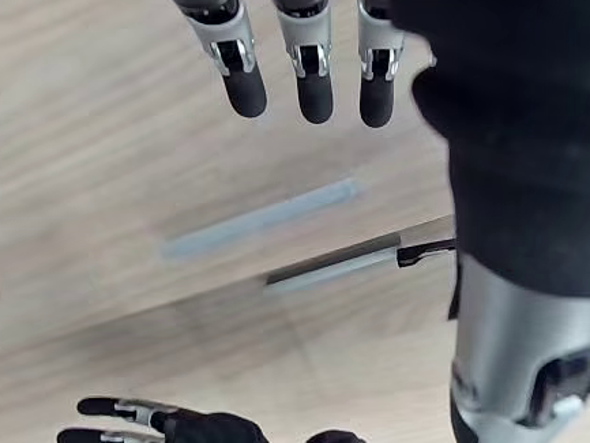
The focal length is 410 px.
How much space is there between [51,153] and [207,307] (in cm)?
19.9

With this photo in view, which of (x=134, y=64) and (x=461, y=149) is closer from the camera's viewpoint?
(x=461, y=149)

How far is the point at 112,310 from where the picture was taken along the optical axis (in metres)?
0.464

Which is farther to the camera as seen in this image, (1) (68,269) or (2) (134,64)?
(1) (68,269)

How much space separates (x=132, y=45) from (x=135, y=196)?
0.134 meters

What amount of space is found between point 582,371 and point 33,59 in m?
0.437

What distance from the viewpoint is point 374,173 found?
0.353 m

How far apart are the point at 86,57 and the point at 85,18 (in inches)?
1.21

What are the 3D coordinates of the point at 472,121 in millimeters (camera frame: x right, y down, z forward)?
(24, -14, 53)

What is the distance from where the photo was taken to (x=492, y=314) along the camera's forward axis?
69 millimetres

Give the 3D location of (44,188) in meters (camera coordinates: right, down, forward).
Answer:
(-0.226, -0.032, 0.424)

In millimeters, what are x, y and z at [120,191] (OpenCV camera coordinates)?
(-157, -29, 413)

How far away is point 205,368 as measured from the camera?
1.550ft

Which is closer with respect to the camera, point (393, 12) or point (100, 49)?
point (393, 12)

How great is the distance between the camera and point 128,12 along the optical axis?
1.142ft

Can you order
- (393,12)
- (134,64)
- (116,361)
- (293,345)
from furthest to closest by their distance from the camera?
(116,361), (293,345), (134,64), (393,12)

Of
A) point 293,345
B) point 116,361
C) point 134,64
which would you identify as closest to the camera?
point 134,64

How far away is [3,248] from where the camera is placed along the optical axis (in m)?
0.465

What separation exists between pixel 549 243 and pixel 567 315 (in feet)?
0.047

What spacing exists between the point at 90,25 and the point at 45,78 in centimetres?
6.2

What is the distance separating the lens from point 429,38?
53 millimetres

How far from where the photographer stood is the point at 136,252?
435mm

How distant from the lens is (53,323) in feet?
1.609
